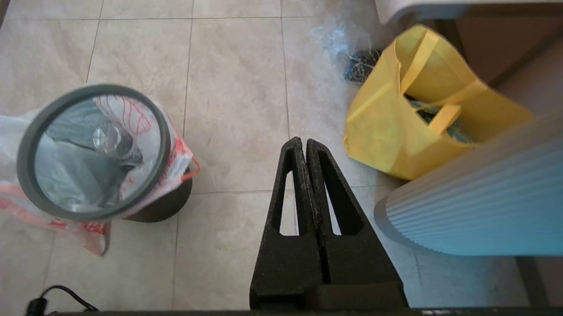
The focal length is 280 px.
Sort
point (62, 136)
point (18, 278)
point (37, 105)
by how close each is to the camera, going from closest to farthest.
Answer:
point (62, 136)
point (18, 278)
point (37, 105)

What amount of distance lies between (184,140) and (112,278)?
387 mm

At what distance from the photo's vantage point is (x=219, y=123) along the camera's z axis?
32.39 inches

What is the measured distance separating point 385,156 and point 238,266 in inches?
17.82

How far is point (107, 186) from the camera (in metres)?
0.553

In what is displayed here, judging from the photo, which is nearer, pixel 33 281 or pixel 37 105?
pixel 33 281

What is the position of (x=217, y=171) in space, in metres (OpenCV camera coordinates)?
(-0.176, 0.033, 0.778)

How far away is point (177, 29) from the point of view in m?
0.921

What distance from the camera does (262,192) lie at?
764 millimetres

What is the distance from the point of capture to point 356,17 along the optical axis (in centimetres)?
85.8

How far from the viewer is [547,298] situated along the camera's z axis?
70.5 centimetres

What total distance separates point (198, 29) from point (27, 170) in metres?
0.651

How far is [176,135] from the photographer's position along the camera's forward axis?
0.537 meters

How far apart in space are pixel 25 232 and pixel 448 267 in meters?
1.073

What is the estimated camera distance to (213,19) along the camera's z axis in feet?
3.081

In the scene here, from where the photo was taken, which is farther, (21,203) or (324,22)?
(324,22)

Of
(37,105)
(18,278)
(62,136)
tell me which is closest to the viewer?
(62,136)

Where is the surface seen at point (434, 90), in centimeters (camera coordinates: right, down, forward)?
(31.3, -14.2, 57.8)

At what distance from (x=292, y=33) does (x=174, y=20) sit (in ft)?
1.285

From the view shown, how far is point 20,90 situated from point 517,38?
1394 mm

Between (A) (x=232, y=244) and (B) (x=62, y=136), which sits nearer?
(B) (x=62, y=136)

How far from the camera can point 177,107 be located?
84.0 cm

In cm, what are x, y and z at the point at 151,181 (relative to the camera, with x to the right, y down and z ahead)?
(-22.6, 3.7, 48.9)
